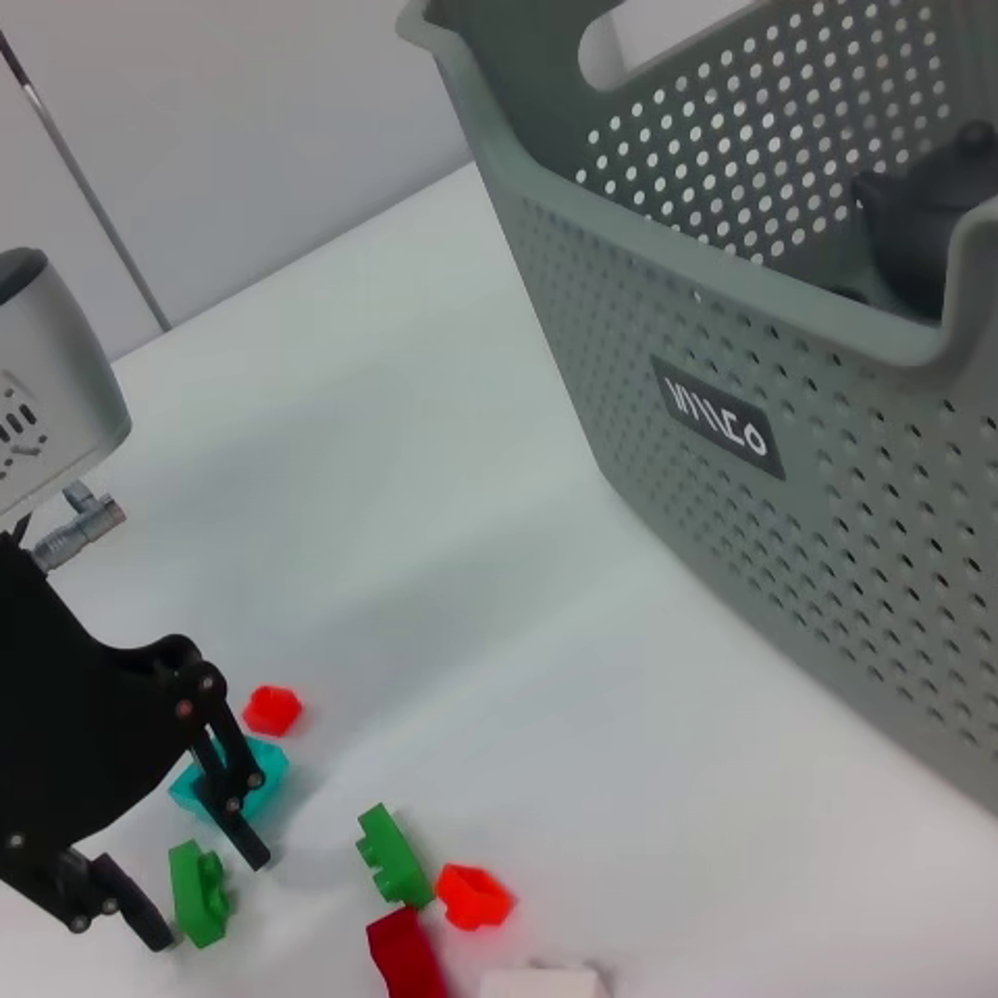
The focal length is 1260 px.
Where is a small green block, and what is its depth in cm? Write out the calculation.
Position in the image: (200, 890)
Opposite edges: (193, 842), (207, 947)
Size in the image = √((207 − 193)² + (947 − 842)²) = 106 px
Actual size ≈ 3.3 cm
Distance from the camera = focal length × actual size ÷ size in the image = 1260 × 3.3 ÷ 106 = 39.2 cm
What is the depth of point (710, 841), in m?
0.35
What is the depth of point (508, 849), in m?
0.37
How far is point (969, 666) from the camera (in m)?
0.28
